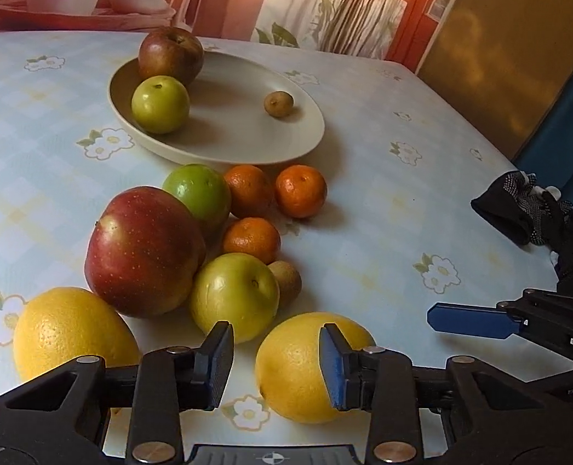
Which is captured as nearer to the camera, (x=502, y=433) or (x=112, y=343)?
(x=502, y=433)

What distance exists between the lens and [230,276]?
7.67 inches

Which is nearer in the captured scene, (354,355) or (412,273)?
(354,355)

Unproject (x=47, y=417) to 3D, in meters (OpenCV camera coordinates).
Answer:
(-0.045, 0.035, 0.062)

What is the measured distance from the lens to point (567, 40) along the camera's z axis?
0.649 metres

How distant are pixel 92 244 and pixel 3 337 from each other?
0.075 metres

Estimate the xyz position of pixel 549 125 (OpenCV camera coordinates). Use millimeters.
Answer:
(583, -236, 751)

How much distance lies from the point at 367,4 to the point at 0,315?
2.422 feet

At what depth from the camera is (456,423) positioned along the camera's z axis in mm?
78

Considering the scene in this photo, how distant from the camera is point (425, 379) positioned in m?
0.093

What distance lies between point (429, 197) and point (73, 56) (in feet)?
1.324

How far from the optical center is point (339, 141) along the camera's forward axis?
1.328 feet

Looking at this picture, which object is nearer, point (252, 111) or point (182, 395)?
point (182, 395)

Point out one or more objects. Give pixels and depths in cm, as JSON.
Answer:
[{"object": "dark red apple", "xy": [171, 54], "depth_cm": 31.8}, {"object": "green fruit", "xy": [198, 193], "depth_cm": 23.2}, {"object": "green apple", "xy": [161, 104], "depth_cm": 29.0}, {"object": "big red apple", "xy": [144, 250], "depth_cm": 17.6}, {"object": "beige plate", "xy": [227, 139], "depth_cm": 33.9}, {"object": "small brown fruit", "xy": [279, 104], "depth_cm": 37.5}]

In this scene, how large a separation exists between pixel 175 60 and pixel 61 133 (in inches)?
4.49

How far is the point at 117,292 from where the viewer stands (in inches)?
6.92

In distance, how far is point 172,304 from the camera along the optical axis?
7.59 inches

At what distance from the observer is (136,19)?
54.0cm
